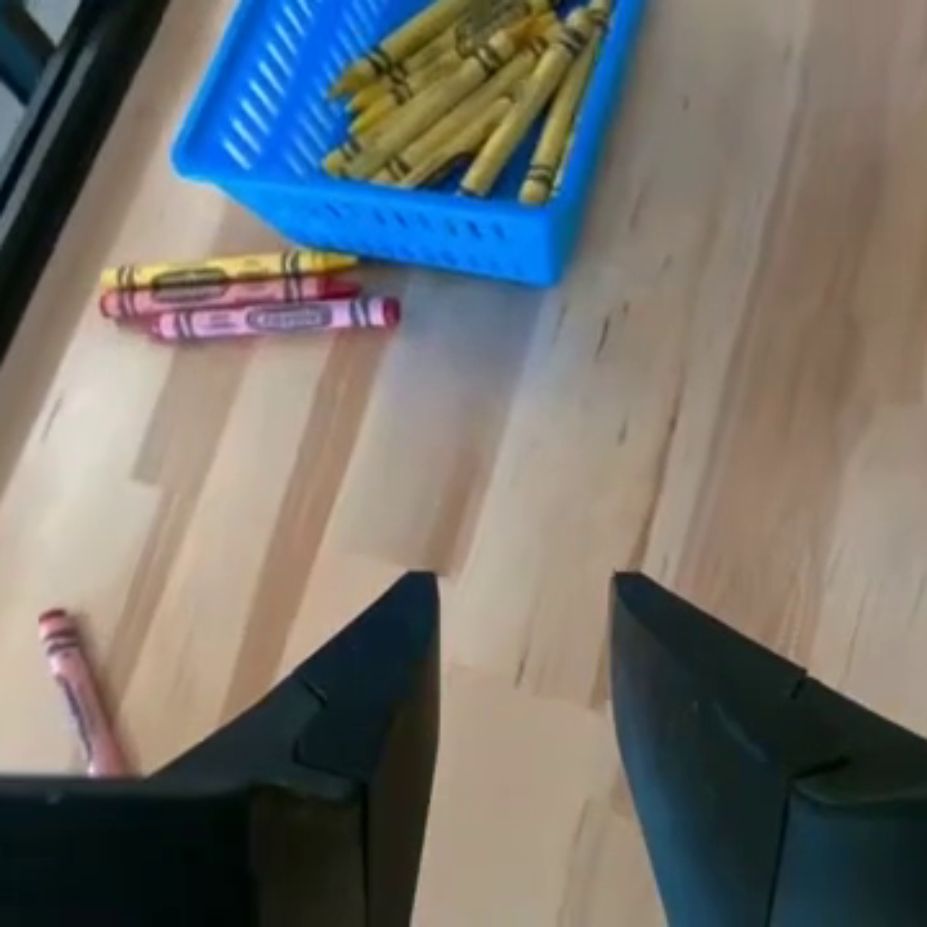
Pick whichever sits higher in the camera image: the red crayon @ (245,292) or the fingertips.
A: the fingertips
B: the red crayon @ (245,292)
B
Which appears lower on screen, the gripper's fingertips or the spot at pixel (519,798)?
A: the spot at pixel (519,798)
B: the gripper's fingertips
A
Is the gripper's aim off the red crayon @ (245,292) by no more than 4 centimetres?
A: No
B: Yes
A
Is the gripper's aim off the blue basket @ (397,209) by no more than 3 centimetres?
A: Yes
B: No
B
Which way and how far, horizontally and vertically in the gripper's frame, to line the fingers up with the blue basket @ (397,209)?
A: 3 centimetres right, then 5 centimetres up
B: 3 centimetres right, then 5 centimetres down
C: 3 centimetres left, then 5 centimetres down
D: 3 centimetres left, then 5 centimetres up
D
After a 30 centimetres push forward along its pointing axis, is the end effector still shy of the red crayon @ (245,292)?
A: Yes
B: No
B
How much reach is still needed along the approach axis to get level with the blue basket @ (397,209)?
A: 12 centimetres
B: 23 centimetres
A
